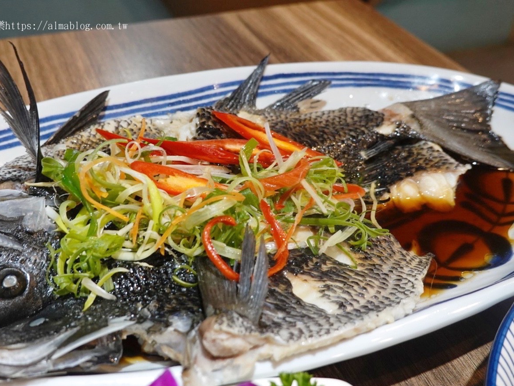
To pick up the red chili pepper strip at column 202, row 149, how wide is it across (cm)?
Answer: 1.1
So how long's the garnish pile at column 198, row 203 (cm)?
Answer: 16.2
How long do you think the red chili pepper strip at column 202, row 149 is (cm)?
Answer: 10.5
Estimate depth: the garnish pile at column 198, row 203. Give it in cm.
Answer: 30.1
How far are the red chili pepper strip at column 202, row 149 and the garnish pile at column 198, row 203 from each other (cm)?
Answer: 4.9
